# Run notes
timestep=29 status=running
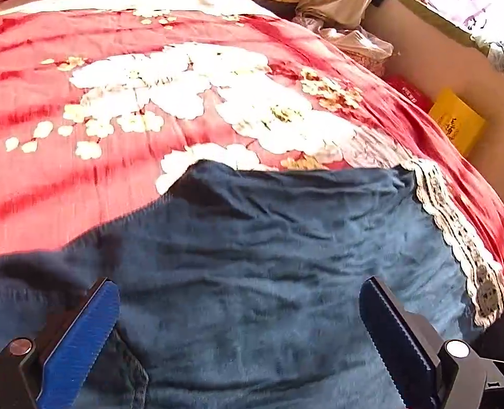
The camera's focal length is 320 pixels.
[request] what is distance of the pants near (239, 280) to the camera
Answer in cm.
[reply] 20 centimetres
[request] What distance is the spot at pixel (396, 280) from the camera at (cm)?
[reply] 23 centimetres
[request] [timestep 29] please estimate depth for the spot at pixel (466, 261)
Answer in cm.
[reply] 27 centimetres
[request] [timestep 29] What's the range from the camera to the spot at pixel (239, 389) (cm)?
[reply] 15 centimetres
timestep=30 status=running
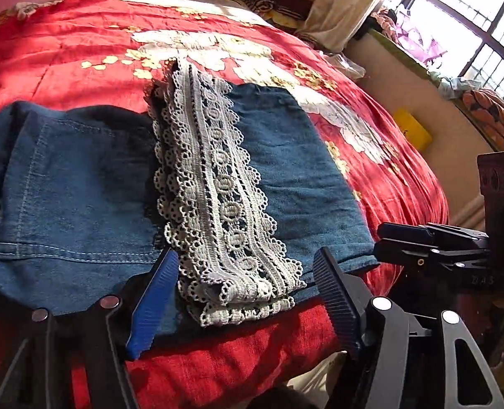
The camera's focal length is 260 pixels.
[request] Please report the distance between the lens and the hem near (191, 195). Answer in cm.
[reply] 16 centimetres
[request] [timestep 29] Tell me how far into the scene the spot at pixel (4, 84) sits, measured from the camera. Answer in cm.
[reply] 27 centimetres
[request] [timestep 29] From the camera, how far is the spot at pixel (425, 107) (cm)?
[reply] 147 centimetres
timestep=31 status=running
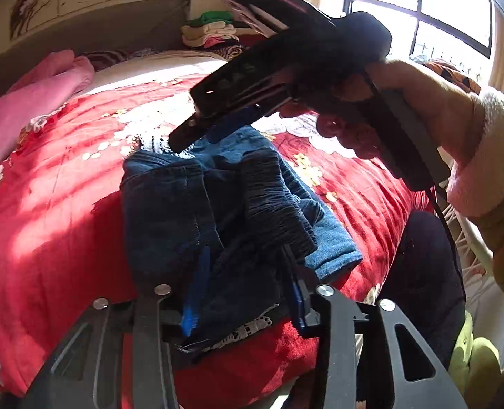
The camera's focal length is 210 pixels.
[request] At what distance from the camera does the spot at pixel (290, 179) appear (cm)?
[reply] 19 centimetres
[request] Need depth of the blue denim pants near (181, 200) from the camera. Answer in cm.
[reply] 15 centimetres
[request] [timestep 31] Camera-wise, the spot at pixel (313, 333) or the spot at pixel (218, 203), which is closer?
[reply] the spot at pixel (313, 333)
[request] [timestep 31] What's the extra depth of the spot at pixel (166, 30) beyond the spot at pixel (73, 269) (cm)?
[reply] 122 centimetres
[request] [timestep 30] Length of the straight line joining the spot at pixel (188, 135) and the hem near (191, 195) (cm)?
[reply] 4 centimetres
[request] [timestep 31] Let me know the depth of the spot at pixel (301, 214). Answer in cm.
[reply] 14 centimetres
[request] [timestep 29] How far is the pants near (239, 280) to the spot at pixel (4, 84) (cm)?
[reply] 34 centimetres
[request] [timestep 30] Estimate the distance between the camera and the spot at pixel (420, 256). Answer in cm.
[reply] 15 centimetres
